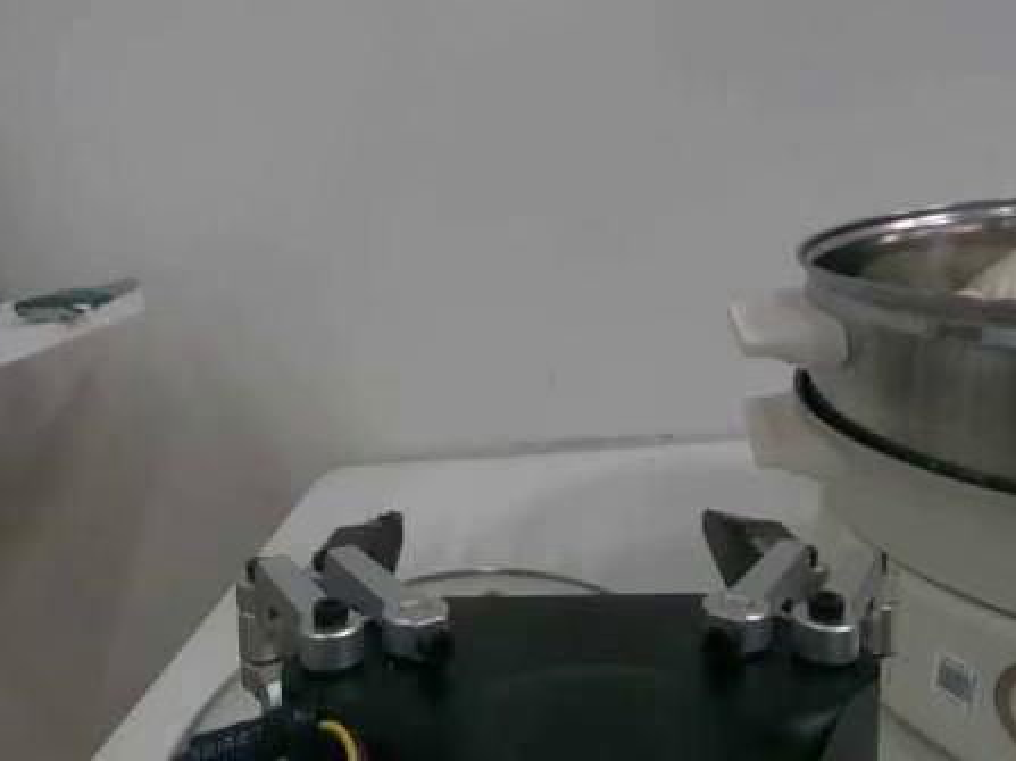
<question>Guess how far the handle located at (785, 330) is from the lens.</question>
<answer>340 millimetres.</answer>
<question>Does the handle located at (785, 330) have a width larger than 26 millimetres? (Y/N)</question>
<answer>Y.</answer>
